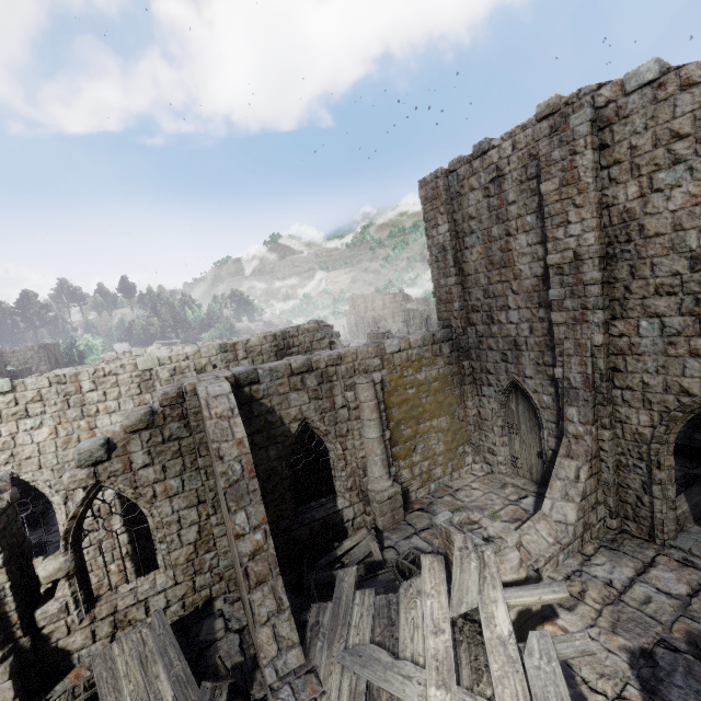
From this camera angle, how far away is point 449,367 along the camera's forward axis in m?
13.8

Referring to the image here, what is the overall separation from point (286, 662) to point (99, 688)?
160 inches

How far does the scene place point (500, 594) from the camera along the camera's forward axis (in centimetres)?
619

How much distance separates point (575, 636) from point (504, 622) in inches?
39.5

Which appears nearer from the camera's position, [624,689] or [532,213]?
[624,689]

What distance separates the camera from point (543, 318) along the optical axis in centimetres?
1096

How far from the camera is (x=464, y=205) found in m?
12.7

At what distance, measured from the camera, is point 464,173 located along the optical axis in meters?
12.4

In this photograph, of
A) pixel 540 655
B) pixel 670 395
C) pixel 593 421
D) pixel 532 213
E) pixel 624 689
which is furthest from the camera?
pixel 532 213

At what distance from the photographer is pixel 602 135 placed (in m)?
8.71

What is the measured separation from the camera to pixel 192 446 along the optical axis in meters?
9.38

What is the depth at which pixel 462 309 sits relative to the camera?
13.7 meters

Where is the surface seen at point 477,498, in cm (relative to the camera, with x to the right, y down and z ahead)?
(453, 531, 1254)

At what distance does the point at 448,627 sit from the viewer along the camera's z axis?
603cm

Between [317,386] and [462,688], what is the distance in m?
7.54

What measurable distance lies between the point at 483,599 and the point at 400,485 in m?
5.64

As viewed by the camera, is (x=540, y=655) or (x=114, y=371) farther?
(x=114, y=371)

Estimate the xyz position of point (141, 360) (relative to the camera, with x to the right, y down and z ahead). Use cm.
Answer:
(-715, 36, 1202)

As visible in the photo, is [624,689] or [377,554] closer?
[624,689]

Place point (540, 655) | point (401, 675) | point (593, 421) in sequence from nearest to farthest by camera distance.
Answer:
point (540, 655), point (401, 675), point (593, 421)

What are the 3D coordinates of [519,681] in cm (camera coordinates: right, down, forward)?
(246, 481, 509)

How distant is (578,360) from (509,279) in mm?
3449

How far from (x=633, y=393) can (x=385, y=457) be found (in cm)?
719
